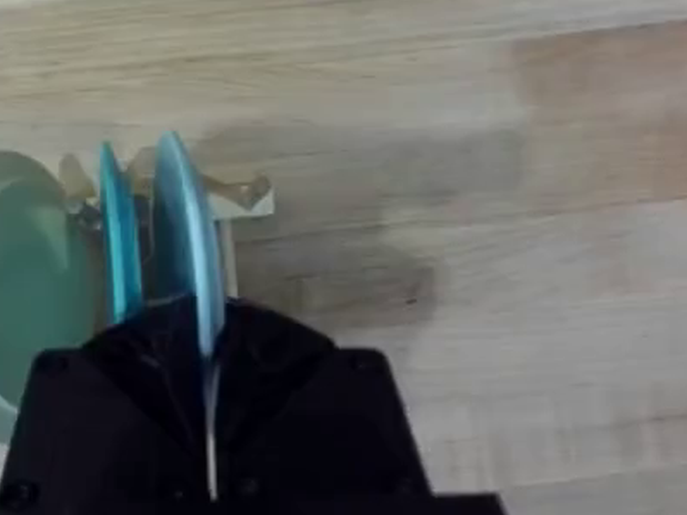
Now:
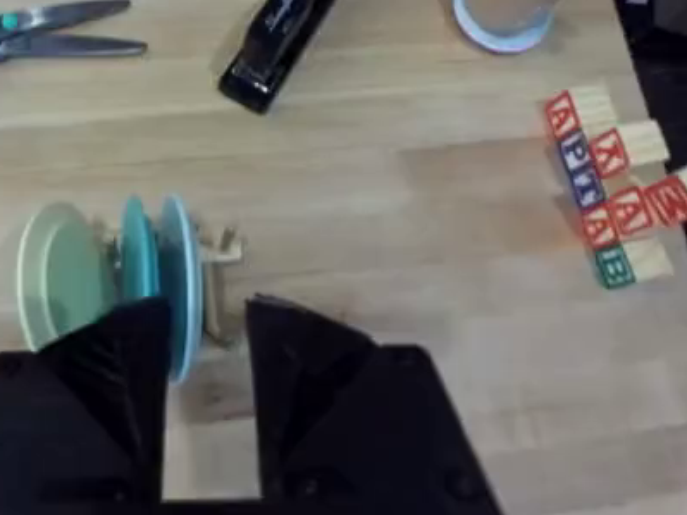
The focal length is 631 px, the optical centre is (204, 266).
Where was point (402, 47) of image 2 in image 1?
out of view
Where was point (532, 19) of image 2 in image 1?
out of view
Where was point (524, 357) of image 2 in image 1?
[663, 346]
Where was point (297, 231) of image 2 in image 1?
[356, 168]
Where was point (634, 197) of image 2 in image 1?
out of view
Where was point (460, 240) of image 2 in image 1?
[592, 179]
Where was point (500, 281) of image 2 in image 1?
[642, 239]
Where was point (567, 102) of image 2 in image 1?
out of view
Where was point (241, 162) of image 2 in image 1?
[279, 63]
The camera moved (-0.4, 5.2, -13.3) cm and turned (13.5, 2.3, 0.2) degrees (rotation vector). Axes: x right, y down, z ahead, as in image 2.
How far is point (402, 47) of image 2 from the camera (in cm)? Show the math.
In image 1: out of view, so can't triangulate
Depth by eye: about 49.9 cm
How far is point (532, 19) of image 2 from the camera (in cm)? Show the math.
In image 1: out of view, so can't triangulate
Depth by eye: about 47.5 cm
